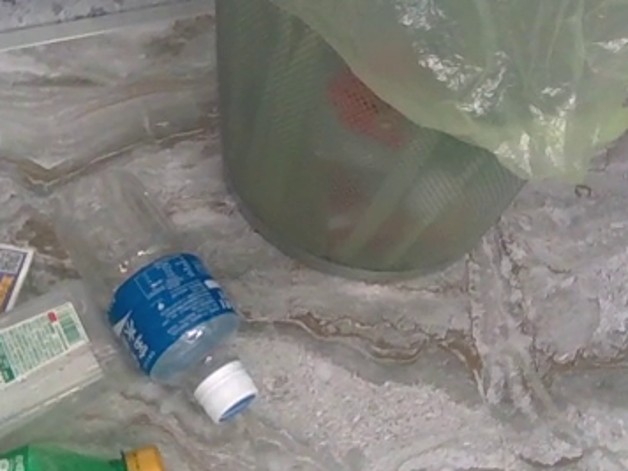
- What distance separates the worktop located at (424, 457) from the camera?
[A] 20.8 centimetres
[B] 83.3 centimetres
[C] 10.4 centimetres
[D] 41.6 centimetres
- D
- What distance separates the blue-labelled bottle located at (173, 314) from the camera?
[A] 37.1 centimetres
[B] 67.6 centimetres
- A
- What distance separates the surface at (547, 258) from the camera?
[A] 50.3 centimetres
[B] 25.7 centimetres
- A
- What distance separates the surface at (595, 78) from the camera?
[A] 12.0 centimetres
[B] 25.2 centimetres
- B
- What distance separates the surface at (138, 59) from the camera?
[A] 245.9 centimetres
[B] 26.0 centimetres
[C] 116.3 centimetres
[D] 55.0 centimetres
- D
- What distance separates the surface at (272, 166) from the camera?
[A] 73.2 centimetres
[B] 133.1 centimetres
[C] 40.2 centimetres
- C
